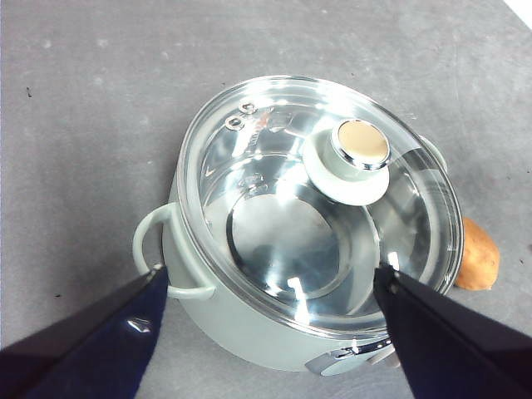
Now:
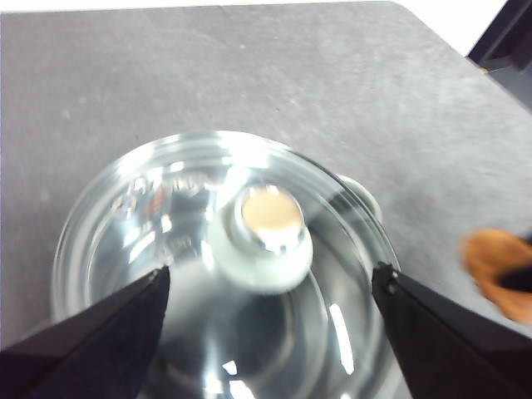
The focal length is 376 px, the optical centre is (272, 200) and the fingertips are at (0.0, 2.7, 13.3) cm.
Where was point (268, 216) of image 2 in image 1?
[359, 143]
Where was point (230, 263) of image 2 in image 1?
[319, 177]
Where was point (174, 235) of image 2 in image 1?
[260, 166]
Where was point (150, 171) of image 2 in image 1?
[259, 100]
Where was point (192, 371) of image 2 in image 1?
[260, 276]
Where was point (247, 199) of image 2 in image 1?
[344, 124]
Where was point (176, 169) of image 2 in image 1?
[280, 104]
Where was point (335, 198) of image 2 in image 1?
[408, 152]
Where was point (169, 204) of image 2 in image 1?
[265, 136]
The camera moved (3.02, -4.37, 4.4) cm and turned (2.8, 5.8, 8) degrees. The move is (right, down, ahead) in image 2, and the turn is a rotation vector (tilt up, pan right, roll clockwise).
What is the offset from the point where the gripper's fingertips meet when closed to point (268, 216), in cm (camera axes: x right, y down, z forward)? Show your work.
Same point in image 1: (359, 143)
Lens distortion: small
Corrected for the turn = (359, 143) rotated by (-2.8, -5.8, -8) degrees = (312, 154)
Disparity in y = 154 − 216 = -62 px
Pixels from centre = 154 − 200 = -46 px
Depth = (focal length × move down − pixels from centre × move ahead) / disparity = (376 × (-4.37) − (-46) × 4.4) / (-62) = (-1643.12 − (-202.4)) / (-62) = -1440.72 / (-62) = 23.2 cm
Right of the camera = (x − centre x) × depth / focal length = (268 − 272) × 23.2 / 376 = -0.2 cm
Down from the camera = (y − centre y) × depth / focal length = (216 − 200) × 23.2 / 376 = 1.0 cm
From the fingertips = (right, down, depth) − fingertips = (-0.2, 1.0, 23.2) − (0.0, 2.7, 13.3) = (-0.2, -1.7, 9.9) cm
If I closed now, would that point be between the fingertips? no
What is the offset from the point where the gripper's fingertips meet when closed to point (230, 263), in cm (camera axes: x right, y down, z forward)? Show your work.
Same point in image 1: (319, 177)
Lens distortion: small
Corrected for the turn = (319, 177) rotated by (-2.8, -5.8, -8) degrees = (278, 192)
Disparity in y = 192 − 263 = -71 px
Pixels from centre = 192 − 200 = -8 px
Depth = (focal length × move down − pixels from centre × move ahead) / disparity = (376 × (-4.37) − (-8) × 4.4) / (-71) = (-1643.12 − (-35.2)) / (-71) = -1607.92 / (-71) = 22.6 cm
Right of the camera = (x − centre x) × depth / focal length = (230 − 272) × 22.6 / 376 = -2.5 cm
Down from the camera = (y − centre y) × depth / focal length = (263 − 200) × 22.6 / 376 = 3.8 cm
From the fingertips = (right, down, depth) − fingertips = (-2.5, 3.8, 22.6) − (0.0, 2.7, 13.3) = (-2.5, 1.1, 9.3) cm
If I closed now, would that point be between the fingertips? no
